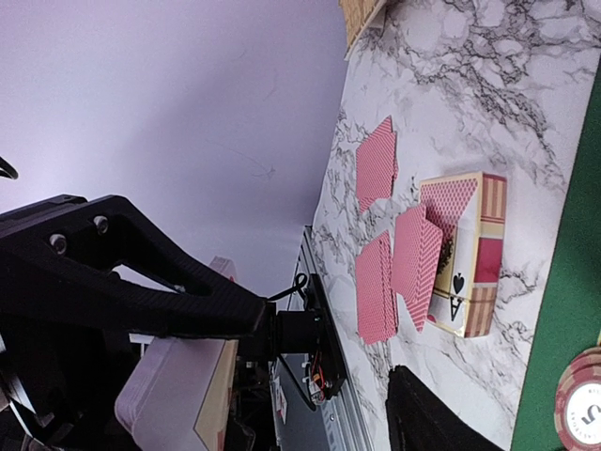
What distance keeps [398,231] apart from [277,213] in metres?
0.352

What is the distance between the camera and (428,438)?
61 mm

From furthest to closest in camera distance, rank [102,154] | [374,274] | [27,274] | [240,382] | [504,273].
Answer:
[240,382] > [102,154] > [374,274] > [504,273] > [27,274]

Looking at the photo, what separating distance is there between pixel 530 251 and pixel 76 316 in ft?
0.615

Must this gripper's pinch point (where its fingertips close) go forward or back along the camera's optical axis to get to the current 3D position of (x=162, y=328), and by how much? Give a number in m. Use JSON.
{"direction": "back", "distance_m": 0.019}

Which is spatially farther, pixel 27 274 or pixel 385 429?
pixel 385 429

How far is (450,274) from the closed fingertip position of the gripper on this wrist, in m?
0.119

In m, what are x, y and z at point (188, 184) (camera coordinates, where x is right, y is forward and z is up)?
(-0.181, 0.539, 0.067)

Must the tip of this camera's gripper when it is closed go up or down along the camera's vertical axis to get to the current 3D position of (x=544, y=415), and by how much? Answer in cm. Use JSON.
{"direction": "down", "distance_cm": 3.8}

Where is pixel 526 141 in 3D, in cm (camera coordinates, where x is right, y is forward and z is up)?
(12.4, 13.7, 4.3)

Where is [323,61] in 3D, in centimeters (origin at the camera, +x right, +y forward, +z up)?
(4.8, 45.7, 25.0)

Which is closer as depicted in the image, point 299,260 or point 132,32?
point 132,32

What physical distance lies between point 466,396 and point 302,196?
45.7 cm

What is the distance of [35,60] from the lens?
37.0cm

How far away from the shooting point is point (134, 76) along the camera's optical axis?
42.7cm

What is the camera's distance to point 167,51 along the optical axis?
16.39 inches

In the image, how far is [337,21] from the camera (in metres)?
0.424

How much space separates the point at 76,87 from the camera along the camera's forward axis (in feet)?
1.358

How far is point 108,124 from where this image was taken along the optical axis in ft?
1.505

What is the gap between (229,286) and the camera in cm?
9.4

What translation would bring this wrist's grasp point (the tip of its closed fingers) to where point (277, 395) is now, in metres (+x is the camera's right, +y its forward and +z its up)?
(-0.040, 0.663, -0.391)

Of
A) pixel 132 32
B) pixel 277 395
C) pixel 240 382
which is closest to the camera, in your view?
pixel 132 32

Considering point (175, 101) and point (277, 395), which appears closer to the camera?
point (175, 101)

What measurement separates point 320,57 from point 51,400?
0.508 metres

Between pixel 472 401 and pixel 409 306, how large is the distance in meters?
0.077

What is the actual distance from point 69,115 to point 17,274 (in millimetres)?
520

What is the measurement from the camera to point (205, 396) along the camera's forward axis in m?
0.074
